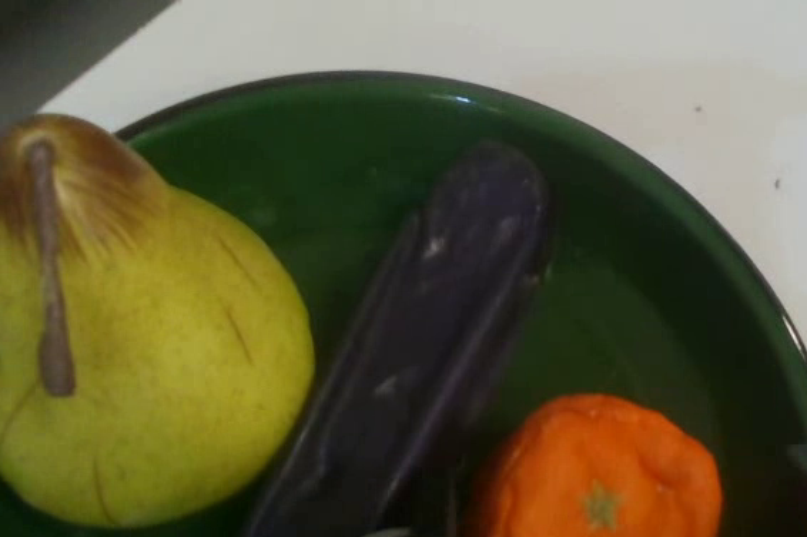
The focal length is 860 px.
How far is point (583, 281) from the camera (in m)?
0.252
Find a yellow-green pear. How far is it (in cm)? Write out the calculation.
Pixel: (157, 348)
Endpoints: (156, 173), (156, 522)
Apparent span = 522 - 173 = 349 px
True span ≈ 6.8 cm
Distance = focal length · true span / apparent span = 860 · 6.8 / 349 = 16.8 cm
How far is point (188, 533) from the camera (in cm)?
21.6
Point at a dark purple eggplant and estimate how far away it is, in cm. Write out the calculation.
Pixel: (422, 355)
Endpoints: (317, 396), (433, 455)
Apparent span = √((433 - 317)² + (455 - 396)²) = 130 px
True span ≈ 3.1 cm
Distance = focal length · true span / apparent span = 860 · 3.1 / 130 = 20.5 cm
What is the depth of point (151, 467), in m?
0.163
